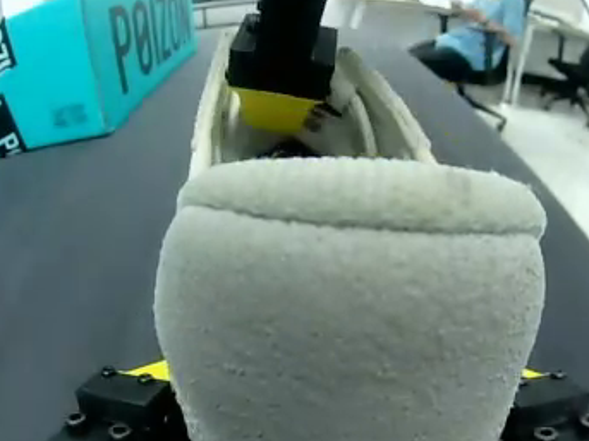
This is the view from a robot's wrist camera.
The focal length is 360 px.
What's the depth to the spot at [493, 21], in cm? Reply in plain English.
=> The camera sees the spot at [493, 21] at a depth of 158.3 cm.
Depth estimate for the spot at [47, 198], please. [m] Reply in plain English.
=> The spot at [47, 198] has a depth from the camera of 0.256 m.
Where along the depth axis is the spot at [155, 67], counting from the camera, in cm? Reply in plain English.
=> The camera is separated from the spot at [155, 67] by 44.5 cm.
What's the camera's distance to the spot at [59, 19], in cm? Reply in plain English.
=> In this image, the depth of the spot at [59, 19] is roughly 25.3 cm.
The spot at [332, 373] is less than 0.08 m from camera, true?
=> Yes.
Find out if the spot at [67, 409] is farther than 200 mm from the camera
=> No.
